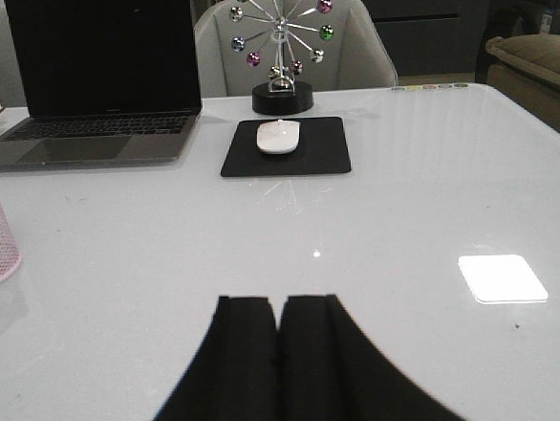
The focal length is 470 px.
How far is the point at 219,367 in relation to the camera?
0.291 feet

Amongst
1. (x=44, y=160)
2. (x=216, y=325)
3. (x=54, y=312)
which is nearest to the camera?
(x=216, y=325)

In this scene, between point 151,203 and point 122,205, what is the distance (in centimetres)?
3.3

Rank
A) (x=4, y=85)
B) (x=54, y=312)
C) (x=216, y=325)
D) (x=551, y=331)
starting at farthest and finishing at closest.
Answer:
1. (x=4, y=85)
2. (x=54, y=312)
3. (x=551, y=331)
4. (x=216, y=325)

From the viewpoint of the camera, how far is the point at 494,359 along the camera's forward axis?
0.318 metres

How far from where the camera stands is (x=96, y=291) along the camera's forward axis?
1.311ft

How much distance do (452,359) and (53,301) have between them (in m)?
0.312

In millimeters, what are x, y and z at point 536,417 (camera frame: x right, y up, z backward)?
(149, -120, -280)

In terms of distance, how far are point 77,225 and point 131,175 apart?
0.121m

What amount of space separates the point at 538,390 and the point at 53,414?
0.301m

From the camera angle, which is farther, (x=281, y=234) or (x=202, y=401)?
(x=281, y=234)

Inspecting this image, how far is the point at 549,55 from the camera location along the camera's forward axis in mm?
1325

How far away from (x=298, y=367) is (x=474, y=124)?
2.206 ft

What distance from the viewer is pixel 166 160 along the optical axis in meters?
0.620

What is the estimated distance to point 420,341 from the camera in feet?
1.097

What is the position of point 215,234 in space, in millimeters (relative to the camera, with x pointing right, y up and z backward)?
(-64, -24, -468)

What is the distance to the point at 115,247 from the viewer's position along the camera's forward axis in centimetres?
45.6

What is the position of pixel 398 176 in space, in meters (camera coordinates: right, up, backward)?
(0.138, 0.040, -0.556)

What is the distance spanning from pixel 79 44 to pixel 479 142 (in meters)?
0.631

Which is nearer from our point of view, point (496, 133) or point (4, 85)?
point (496, 133)

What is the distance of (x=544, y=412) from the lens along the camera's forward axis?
0.282 m

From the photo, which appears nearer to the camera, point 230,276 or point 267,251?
point 230,276

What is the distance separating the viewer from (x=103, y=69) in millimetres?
779
